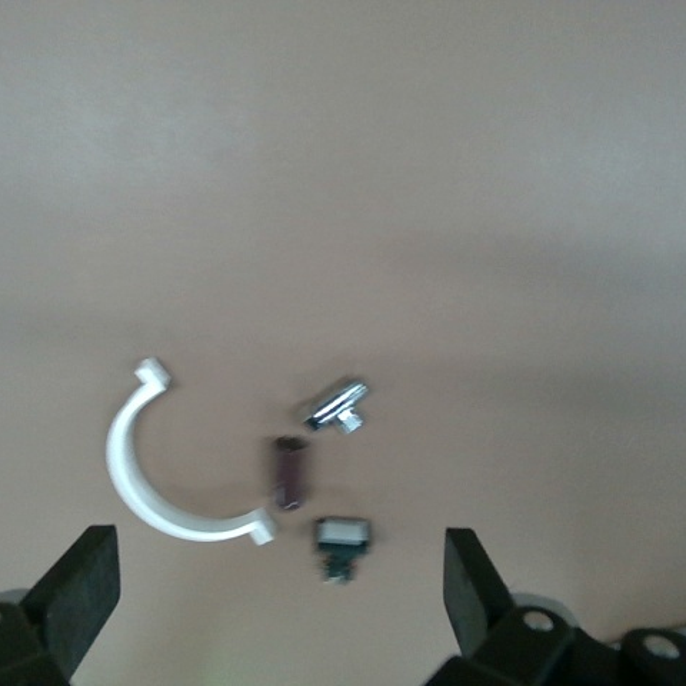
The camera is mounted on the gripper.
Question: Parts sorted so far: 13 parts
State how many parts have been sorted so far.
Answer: 13 parts

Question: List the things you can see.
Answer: White curved piece, shiny metal fitting, dark cylinder, small dark green and pale part, black gripper fingers

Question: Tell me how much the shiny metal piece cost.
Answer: The photo can't show what it cost, so I can't tell.

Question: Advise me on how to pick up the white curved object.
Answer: Grip it across its narrow band near the middle of the curve, and lift it gently.

Question: L/R offset to the white clip at (129, 476) from the tips (centimeters)? Roughly is fine. Format: JSON Use signs: + is right.
Answer: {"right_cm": -16}

